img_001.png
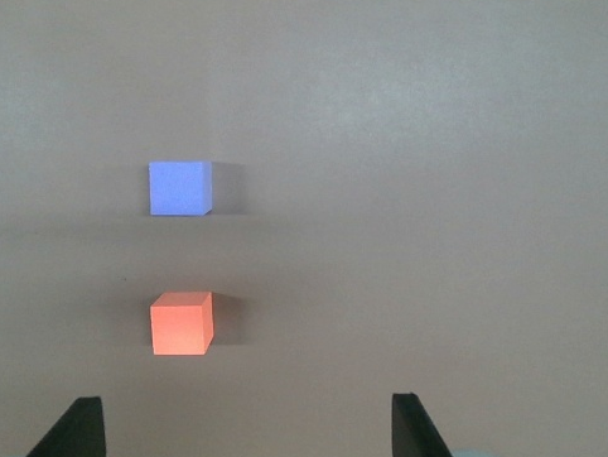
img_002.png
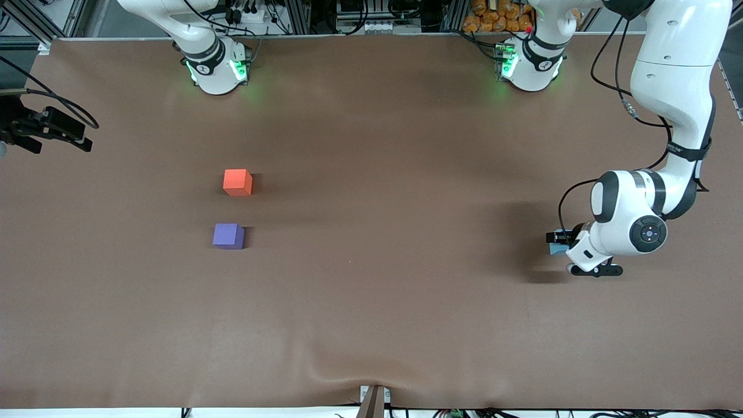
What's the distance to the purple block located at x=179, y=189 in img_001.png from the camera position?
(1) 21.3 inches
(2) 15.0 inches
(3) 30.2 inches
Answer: (1) 21.3 inches
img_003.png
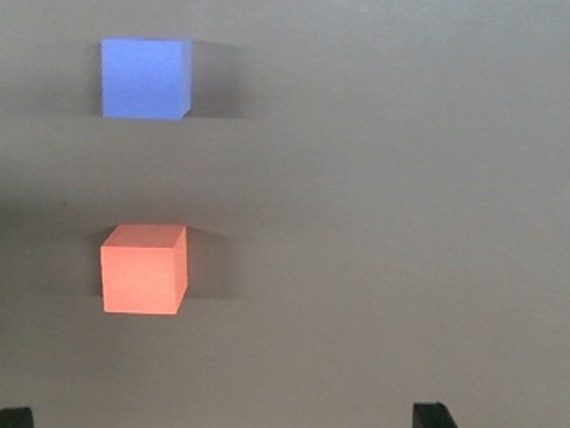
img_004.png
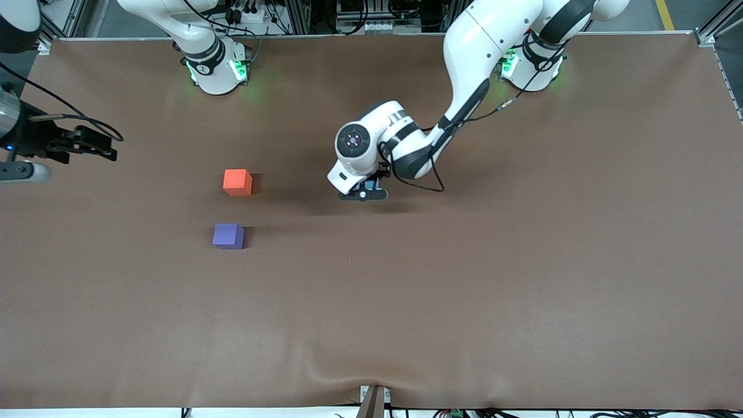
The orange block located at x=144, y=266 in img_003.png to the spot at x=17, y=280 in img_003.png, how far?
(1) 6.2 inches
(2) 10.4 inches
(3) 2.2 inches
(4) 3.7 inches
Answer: (1) 6.2 inches
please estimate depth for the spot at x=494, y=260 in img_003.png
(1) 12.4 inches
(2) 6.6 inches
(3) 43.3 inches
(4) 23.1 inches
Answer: (4) 23.1 inches
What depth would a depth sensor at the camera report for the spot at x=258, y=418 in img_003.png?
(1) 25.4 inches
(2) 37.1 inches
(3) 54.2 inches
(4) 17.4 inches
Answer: (1) 25.4 inches
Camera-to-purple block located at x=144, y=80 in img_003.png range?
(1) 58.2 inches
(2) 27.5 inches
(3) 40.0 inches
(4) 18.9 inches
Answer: (4) 18.9 inches
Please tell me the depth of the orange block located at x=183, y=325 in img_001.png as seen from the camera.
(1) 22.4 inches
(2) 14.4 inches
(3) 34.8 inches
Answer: (1) 22.4 inches
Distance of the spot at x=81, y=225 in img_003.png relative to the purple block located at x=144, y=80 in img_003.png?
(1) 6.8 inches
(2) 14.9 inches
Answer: (1) 6.8 inches
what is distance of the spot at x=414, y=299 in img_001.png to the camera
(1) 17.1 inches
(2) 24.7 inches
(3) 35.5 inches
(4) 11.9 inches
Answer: (2) 24.7 inches
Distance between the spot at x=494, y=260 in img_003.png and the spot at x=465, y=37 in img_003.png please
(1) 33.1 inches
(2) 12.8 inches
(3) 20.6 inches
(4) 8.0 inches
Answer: (4) 8.0 inches
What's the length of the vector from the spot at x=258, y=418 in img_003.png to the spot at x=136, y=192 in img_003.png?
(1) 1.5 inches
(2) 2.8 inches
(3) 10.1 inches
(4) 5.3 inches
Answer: (3) 10.1 inches
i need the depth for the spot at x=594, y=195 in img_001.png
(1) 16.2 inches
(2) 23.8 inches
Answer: (2) 23.8 inches
